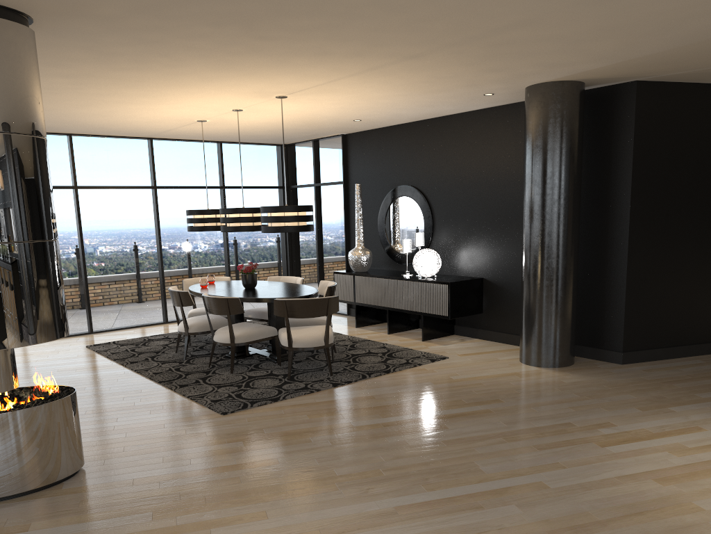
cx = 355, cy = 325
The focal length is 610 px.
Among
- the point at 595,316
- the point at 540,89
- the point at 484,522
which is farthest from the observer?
the point at 595,316

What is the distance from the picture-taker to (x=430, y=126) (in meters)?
7.79

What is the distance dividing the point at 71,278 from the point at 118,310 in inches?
30.8

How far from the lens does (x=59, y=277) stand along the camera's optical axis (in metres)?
3.72

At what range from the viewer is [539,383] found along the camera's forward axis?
5.64 m

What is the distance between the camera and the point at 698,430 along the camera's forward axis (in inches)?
172

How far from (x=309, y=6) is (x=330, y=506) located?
2.79m

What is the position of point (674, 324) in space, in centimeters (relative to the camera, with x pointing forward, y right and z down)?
(635, 330, -2)

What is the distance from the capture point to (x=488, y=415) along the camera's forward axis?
482 cm

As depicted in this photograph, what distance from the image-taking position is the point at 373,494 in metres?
3.53

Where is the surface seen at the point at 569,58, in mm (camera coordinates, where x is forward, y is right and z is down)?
(4811, 1681, -2099)

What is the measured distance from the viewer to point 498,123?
6986mm

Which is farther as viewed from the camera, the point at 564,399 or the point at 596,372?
the point at 596,372

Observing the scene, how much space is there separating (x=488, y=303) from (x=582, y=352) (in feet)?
4.40

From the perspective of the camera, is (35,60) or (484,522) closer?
(484,522)

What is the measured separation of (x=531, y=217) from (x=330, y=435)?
10.1ft

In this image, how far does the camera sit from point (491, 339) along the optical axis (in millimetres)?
7463

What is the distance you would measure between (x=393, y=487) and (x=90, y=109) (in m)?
5.26

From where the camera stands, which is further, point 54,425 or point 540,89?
point 540,89

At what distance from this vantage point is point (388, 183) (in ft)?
28.0

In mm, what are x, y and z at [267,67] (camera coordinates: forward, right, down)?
(4821, -691, -2032)

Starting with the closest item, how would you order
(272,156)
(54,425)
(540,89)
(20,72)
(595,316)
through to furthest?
(20,72), (54,425), (540,89), (595,316), (272,156)

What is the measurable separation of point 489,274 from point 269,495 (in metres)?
4.65
